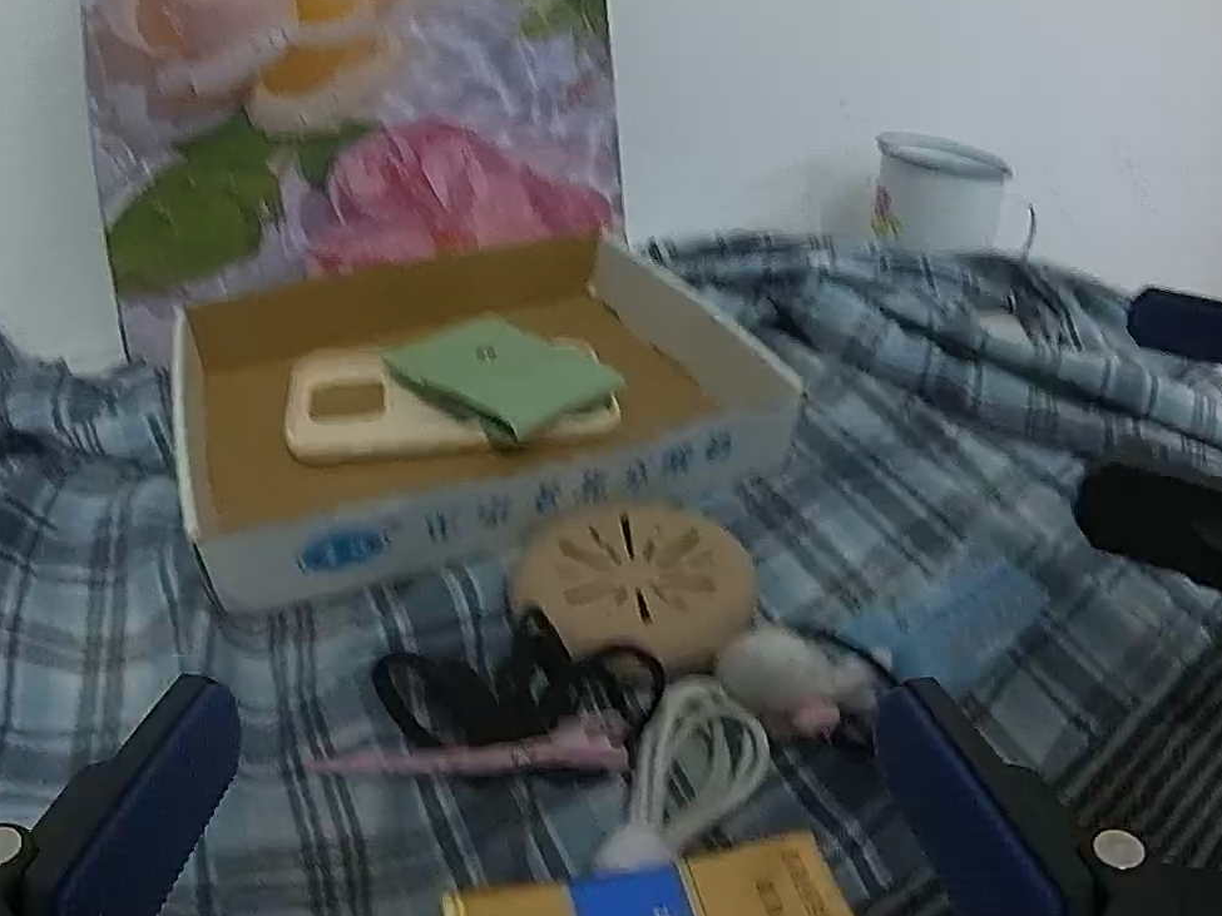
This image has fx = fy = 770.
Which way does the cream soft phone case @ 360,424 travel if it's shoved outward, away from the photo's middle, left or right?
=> Left
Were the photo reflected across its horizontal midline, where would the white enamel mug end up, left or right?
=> Right
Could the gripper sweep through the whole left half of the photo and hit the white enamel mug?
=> No
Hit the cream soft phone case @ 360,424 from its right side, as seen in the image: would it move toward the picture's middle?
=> No
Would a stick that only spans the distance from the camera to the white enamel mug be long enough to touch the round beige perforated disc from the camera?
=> Yes
